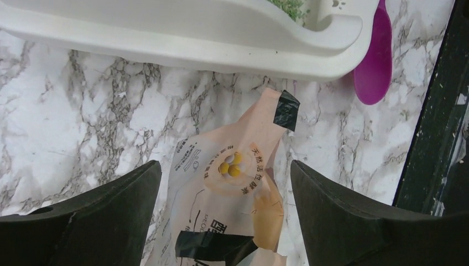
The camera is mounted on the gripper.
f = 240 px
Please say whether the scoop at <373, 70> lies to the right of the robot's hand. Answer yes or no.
yes

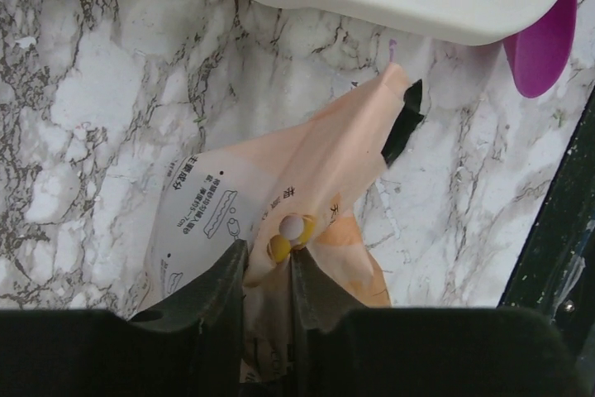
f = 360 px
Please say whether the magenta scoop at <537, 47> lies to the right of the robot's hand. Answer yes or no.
yes

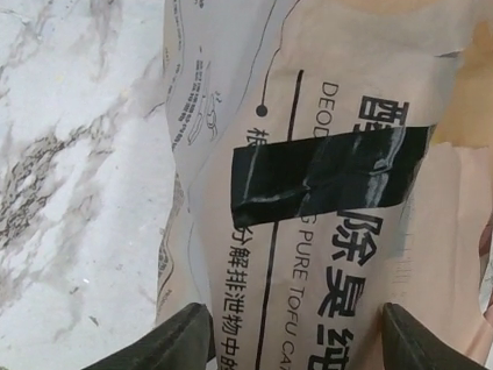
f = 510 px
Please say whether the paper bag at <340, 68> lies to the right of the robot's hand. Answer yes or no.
yes

